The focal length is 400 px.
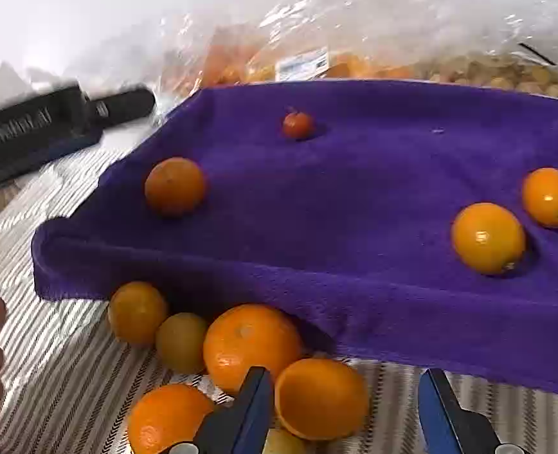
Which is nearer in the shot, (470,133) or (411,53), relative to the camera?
(470,133)

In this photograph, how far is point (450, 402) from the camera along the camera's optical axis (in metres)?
0.084

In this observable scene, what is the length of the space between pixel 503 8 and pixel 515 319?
11.94 inches

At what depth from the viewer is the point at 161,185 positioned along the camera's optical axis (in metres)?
0.242

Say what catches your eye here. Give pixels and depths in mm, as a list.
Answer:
- mandarin (175, 184): 242 mm
- small red fruit (298, 123): 291 mm
- purple towel (401, 199): 221 mm

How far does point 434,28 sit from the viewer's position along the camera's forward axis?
315 mm

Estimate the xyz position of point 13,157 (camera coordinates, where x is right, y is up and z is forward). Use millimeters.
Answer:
(-92, 26, 112)

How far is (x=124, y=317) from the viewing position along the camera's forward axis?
167 mm

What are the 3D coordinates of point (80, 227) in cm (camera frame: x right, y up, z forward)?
(-12.3, 0.3, 22.4)

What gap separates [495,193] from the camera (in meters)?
0.204

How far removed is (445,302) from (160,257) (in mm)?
124

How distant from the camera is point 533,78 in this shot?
0.291 metres

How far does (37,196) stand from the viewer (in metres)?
0.372

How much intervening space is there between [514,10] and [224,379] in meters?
0.354

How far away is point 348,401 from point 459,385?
50 millimetres

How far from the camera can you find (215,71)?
1.278ft

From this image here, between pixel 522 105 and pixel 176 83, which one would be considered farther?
pixel 176 83
